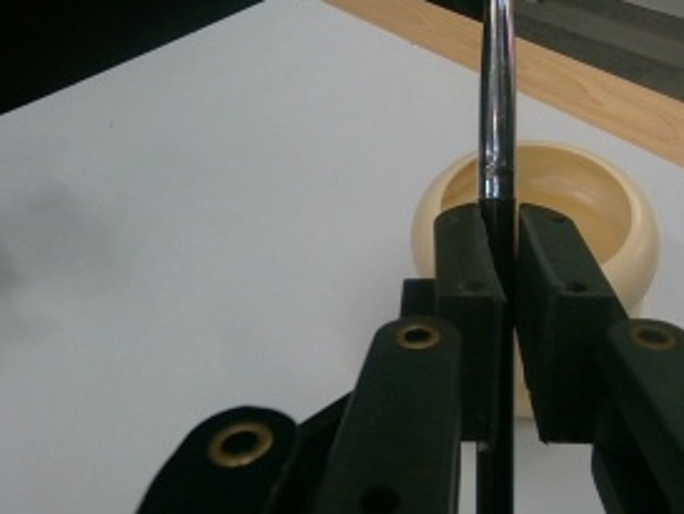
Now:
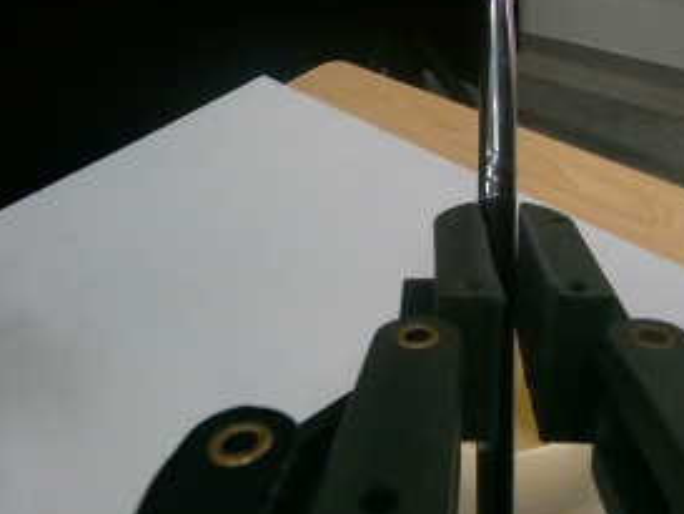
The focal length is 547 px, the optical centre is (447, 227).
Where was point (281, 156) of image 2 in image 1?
[312, 63]
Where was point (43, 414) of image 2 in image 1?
[88, 276]
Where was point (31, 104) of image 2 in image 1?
[57, 12]
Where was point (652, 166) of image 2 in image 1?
hidden
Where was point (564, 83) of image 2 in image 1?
[587, 35]
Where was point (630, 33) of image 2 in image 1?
out of view
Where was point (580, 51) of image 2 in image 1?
[605, 3]
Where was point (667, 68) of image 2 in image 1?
out of view
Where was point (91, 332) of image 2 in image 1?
[130, 209]
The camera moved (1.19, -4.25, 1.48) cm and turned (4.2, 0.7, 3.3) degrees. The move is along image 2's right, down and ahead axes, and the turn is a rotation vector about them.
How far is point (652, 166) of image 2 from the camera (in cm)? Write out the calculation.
Match in image 1: hidden, so can't triangulate
Estimated depth ≈ 143.5 cm
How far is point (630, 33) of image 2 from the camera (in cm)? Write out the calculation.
Match in image 1: out of view, so can't triangulate
Estimated depth ≈ 167.7 cm
